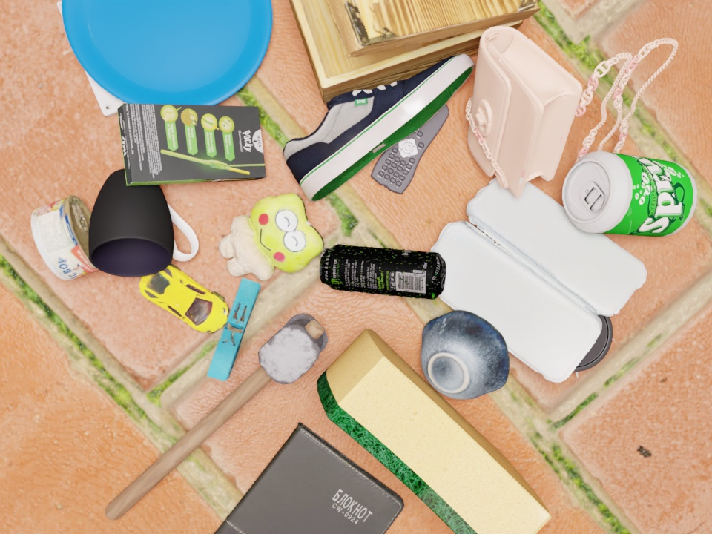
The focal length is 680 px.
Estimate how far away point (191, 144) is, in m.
0.72
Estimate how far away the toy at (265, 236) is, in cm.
77.3
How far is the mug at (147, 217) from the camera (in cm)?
74.8
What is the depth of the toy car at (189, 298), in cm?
77.7
